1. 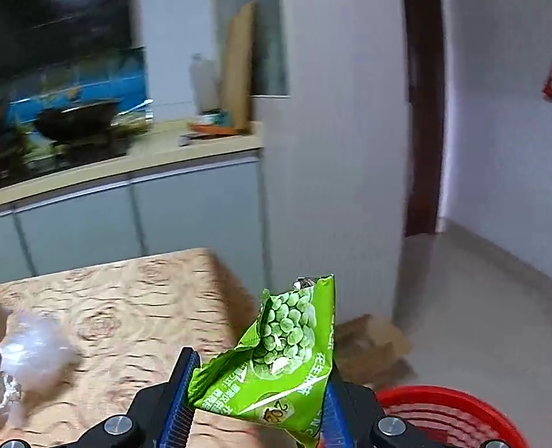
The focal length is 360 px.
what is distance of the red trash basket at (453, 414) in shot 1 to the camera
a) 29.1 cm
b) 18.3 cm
a) 29.1 cm
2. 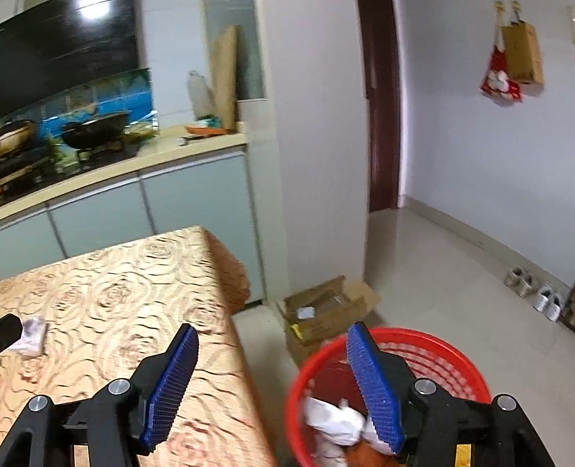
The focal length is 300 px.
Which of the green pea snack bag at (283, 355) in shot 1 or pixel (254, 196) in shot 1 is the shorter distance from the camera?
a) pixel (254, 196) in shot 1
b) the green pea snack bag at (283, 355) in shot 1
b) the green pea snack bag at (283, 355) in shot 1
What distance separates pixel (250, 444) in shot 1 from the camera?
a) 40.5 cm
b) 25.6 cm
b) 25.6 cm
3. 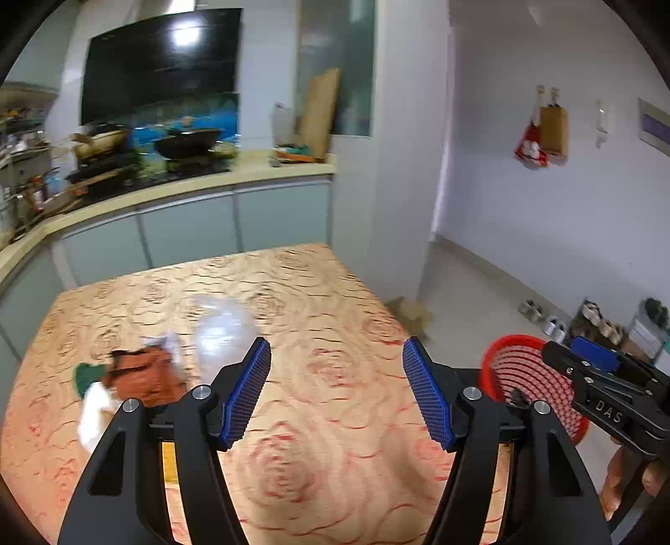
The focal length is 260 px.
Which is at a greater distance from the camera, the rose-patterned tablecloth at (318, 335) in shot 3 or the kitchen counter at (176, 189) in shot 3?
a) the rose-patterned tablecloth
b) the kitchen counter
b) the kitchen counter
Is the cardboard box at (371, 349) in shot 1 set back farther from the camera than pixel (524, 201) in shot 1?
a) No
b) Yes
a) No
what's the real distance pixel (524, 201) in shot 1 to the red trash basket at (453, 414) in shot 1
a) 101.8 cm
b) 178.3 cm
b) 178.3 cm
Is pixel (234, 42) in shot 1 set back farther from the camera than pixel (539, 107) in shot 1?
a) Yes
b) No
b) No
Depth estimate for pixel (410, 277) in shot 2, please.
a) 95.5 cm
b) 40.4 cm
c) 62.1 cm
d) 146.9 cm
d) 146.9 cm
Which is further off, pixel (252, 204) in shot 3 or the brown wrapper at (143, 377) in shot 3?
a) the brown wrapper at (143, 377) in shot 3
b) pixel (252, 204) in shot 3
b) pixel (252, 204) in shot 3
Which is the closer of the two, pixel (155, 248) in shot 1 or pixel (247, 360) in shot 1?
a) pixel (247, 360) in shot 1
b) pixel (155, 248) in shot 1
a) pixel (247, 360) in shot 1
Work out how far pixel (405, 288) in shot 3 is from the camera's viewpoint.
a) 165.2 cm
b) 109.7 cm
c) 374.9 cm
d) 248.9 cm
b) 109.7 cm
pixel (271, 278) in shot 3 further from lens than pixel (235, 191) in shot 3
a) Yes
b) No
b) No
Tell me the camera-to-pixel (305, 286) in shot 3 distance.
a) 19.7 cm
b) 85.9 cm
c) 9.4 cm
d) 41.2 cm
d) 41.2 cm
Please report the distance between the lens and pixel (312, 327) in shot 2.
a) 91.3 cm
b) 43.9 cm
a) 91.3 cm
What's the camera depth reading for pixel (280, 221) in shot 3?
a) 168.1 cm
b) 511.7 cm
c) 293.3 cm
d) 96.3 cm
d) 96.3 cm
